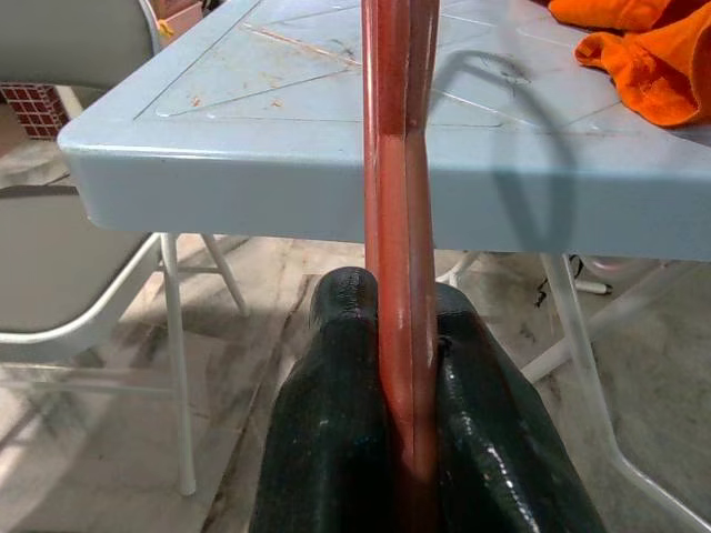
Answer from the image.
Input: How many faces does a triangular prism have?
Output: Five faces
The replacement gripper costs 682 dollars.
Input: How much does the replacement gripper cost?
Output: 682 dollars
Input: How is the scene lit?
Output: Bright light with distinct shadows
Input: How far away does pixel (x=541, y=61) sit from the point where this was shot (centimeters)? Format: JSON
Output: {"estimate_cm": 25.5}
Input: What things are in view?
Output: A pale table, folding chairs, an orange cloth, a long reddish object and two black gripper fingers are in view.
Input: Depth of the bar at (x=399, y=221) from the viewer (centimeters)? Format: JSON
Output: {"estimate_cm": 7.3}
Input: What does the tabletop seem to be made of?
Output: Molded plastic
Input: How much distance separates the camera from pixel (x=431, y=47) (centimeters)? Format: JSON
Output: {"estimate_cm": 7.9}
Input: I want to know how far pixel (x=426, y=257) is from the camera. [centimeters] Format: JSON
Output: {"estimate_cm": 7.1}
